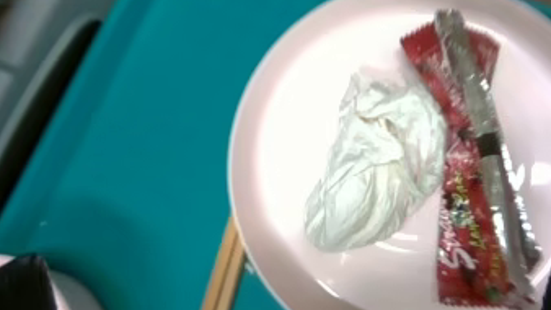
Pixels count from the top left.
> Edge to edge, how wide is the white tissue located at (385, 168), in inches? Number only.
2.2
